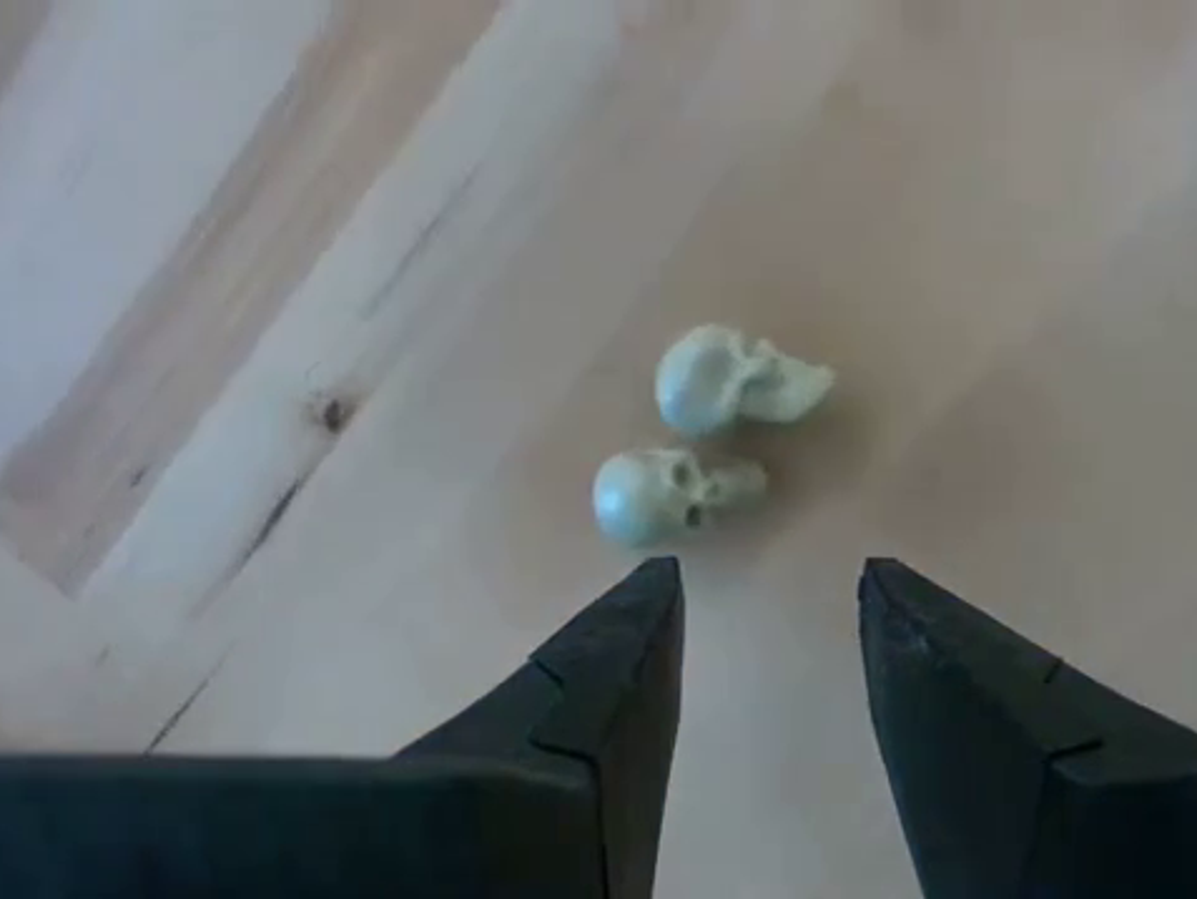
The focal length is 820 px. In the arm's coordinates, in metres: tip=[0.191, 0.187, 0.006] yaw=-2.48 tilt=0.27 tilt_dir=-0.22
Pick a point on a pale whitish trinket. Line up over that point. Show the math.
Pale whitish trinket: at (731, 380)
Going straight down, the gripper lands at: (790, 566)
Offset right in the image ≈ -0.008 m
Offset up in the image ≈ 0.028 m
Image right, in the arm's axes = (cos(yaw), sin(yaw)) = (cos(-2.48), sin(-2.48)) = (-0.789, -0.614)
Image up, in the arm's axes = (-sin(yaw), cos(yaw)) = (0.614, -0.789)
Move = offset right × image right + offset up × image up = -0.008 × (-0.789, -0.614) + 0.028 × (0.614, -0.789) = (0.024, -0.017) m
New position = tip + move = (0.191, 0.187) + (0.024, -0.017) = (0.215, 0.170) m
Length of the move = √(0.024² + (-0.017)²) = 0.029 m
Lined up already (within 0.02 m)? 0.029 ≥ 0.02, so no
